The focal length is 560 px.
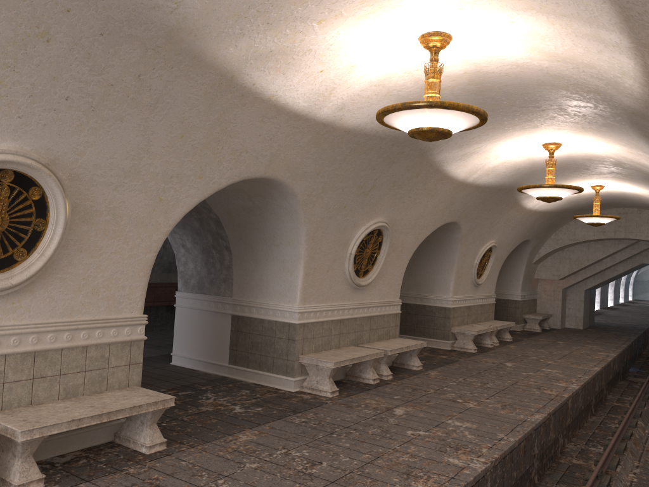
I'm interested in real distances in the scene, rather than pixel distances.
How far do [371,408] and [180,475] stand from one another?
10.5ft

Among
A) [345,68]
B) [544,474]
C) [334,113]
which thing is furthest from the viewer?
[544,474]

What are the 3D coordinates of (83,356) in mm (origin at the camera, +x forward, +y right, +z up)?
(5312, -2273, -1063)

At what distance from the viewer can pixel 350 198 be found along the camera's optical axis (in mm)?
8222

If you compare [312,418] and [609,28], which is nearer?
[609,28]

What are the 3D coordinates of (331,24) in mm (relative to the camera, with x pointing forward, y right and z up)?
(4808, 57, 1873)

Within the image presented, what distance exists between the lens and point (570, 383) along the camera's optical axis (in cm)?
983

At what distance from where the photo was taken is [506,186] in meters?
11.6

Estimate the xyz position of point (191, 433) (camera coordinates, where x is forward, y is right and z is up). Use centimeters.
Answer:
(595, -141, -201)

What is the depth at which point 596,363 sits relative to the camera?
12355 millimetres

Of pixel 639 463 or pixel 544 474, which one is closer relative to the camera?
pixel 544 474

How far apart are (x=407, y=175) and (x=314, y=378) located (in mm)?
3412

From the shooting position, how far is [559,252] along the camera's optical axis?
18.8m

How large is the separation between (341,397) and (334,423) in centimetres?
131

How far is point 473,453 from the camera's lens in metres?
5.84

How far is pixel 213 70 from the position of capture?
4922 mm

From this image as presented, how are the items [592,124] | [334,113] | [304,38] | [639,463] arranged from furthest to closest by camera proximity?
[639,463], [592,124], [334,113], [304,38]

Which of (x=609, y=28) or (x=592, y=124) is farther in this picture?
(x=592, y=124)

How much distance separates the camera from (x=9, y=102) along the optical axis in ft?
13.5

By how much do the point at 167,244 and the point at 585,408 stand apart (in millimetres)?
11448

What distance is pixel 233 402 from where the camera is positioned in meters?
7.30

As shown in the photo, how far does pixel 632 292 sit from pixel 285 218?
47.8m

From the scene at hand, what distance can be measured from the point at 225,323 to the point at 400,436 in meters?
3.67
